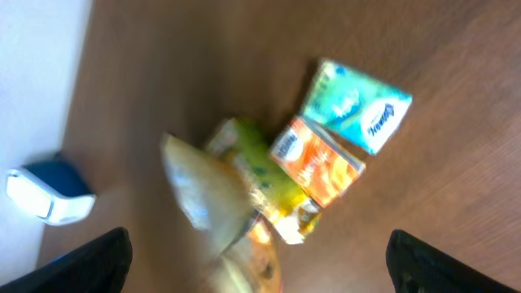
Could you work out how far sideways the hand needs to shift to line up with the orange packet near column 317, row 163 in cm?
right 5.2

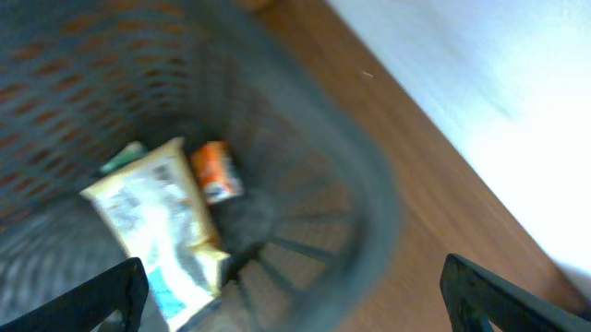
Could you work out how far sideways the hand needs to shift to line up with the orange packet near column 220, row 184 in cm?
left 9.2

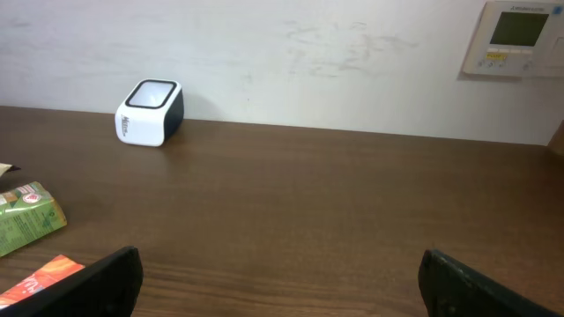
Could you work out how far sideways the hand needs to shift to line up with the orange packet near column 62, row 267 in cm?
left 19.4

